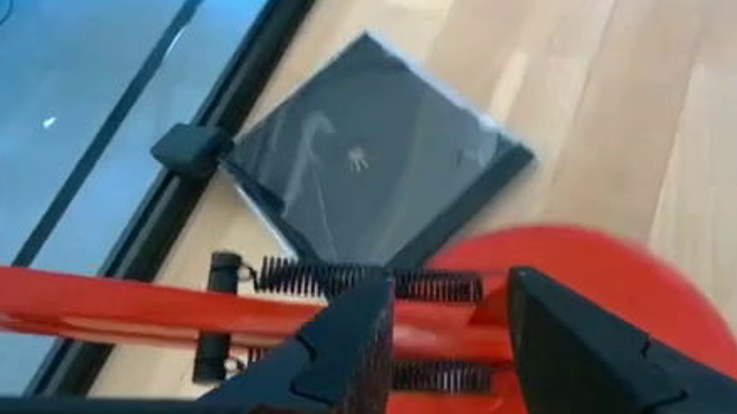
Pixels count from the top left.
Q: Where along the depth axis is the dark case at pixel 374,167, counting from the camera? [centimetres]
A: About 30.4 centimetres from the camera.
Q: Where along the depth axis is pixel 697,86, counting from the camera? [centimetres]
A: About 26.9 centimetres from the camera.
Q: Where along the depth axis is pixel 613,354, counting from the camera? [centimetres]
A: About 6.8 centimetres from the camera.
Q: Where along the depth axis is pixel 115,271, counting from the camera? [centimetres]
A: About 31.5 centimetres from the camera.
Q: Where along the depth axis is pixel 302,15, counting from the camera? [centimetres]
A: About 38.0 centimetres from the camera.
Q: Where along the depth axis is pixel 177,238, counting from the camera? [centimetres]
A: About 32.8 centimetres from the camera.
